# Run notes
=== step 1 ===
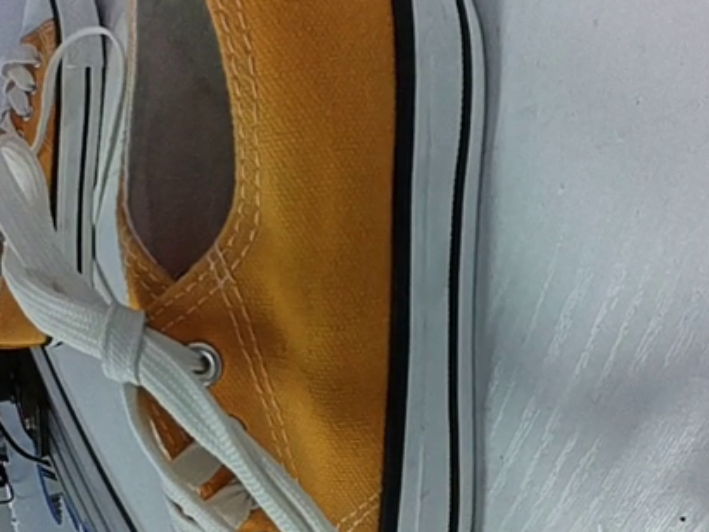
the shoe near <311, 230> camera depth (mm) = 111
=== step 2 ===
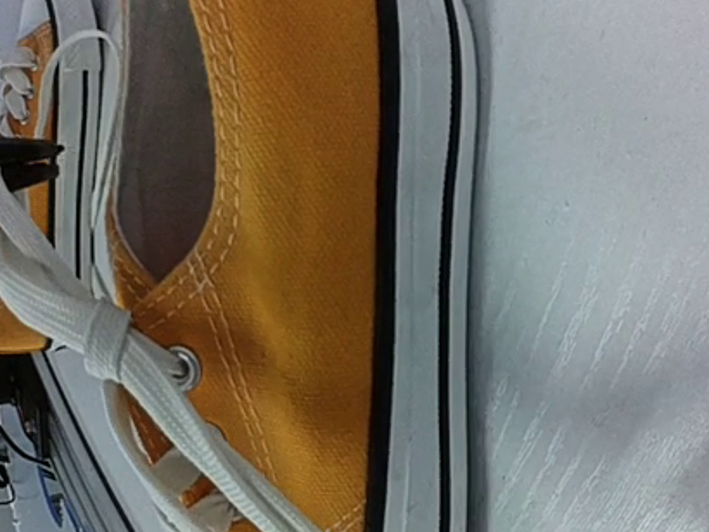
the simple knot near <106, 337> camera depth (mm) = 115
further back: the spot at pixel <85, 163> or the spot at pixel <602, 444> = spot at pixel <85, 163>
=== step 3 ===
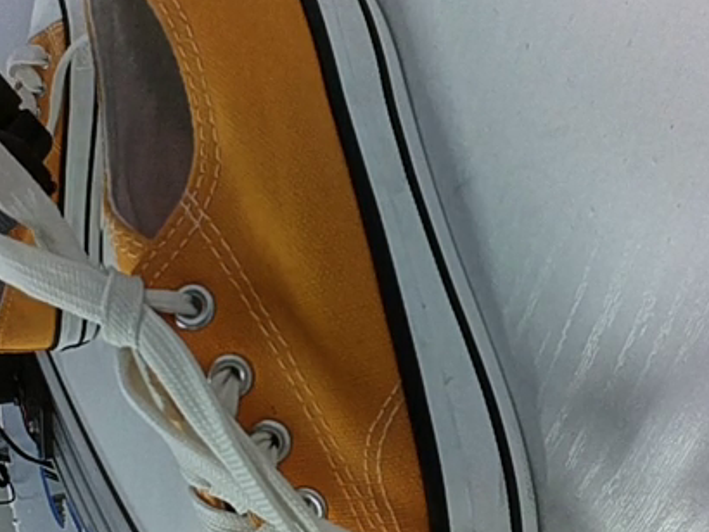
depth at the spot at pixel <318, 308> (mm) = 122
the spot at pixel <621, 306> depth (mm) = 112
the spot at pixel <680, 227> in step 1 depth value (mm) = 101
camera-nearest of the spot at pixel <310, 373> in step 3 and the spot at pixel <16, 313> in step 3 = spot at pixel <310, 373> in step 3
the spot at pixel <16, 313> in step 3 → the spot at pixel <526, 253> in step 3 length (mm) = 315
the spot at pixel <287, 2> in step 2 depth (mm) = 103
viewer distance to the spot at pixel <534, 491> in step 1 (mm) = 126
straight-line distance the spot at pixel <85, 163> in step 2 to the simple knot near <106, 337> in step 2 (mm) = 248
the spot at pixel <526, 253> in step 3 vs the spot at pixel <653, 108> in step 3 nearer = spot at pixel <653, 108> in step 3
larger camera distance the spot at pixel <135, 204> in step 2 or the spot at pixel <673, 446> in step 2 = spot at pixel <135, 204> in step 2
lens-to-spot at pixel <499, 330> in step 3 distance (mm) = 135
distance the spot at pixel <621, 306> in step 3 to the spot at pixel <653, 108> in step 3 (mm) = 40
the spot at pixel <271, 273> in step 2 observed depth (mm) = 110
